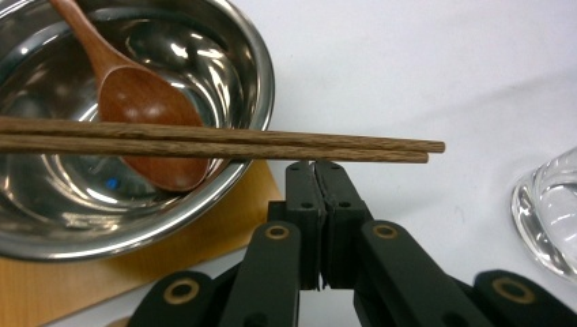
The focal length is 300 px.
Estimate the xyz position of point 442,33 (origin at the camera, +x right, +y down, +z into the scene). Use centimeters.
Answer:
(11.4, -9.6, 21.4)

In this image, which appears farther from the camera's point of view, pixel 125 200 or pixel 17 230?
pixel 125 200

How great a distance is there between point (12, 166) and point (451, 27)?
0.274m

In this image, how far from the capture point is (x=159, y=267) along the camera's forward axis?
0.136m

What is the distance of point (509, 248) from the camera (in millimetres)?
154

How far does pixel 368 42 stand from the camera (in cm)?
20.5

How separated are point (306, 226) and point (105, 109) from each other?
11.5 cm

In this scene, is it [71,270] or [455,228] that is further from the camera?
[455,228]

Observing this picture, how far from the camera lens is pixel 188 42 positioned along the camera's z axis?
0.154 m

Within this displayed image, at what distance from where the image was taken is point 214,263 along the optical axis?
0.140 m

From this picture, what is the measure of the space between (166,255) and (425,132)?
0.159m

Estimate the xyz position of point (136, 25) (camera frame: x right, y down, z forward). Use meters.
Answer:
(-0.078, -0.072, 0.152)

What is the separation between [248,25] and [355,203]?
99mm

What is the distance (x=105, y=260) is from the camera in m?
0.135

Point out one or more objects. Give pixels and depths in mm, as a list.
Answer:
- wooden spoon [142, 115]: 137 mm
- steel bowl [251, 75]: 129 mm
- wooden coaster [225, 225]: 145 mm

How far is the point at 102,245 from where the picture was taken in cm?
9.3

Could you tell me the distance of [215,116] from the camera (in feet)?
0.520

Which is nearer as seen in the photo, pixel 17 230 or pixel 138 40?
pixel 17 230
